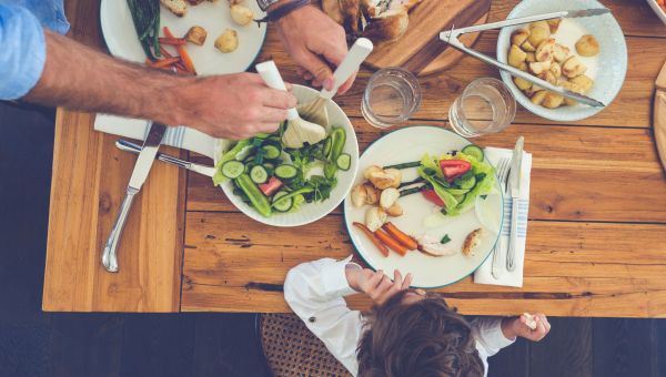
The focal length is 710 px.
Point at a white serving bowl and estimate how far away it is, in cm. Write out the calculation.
Position in the image: (306, 207)
Endpoints: (262, 222), (351, 122)
Apparent size = √((351 - 262)² + (222 - 122)²) = 134 px
Real size ≈ 21.3 cm
Depth = focal length · real size / apparent size = 710 · 21.3 / 134 = 112.9 cm
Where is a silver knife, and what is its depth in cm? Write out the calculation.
Position in the image: (132, 191)
Endpoints: (104, 267), (159, 123)
Apparent size = √((159 - 104)² + (267 - 123)²) = 154 px
Real size ≈ 24.9 cm
Depth = focal length · real size / apparent size = 710 · 24.9 / 154 = 114.8 cm
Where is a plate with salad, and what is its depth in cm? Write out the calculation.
Position in the image: (424, 205)
Endpoints: (385, 135), (464, 276)
Apparent size = √((464 - 385)² + (276 - 135)²) = 162 px
Real size ≈ 27.3 cm
Depth = focal length · real size / apparent size = 710 · 27.3 / 162 = 119.6 cm
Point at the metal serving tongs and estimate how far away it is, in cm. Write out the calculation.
Position in the image: (515, 72)
Endpoints: (440, 34), (604, 105)
Apparent size = √((604 - 440)² + (105 - 34)²) = 179 px
Real size ≈ 29.6 cm
Depth = focal length · real size / apparent size = 710 · 29.6 / 179 = 117.4 cm
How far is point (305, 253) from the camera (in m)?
1.22
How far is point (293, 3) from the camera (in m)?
1.09
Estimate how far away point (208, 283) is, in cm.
120.4
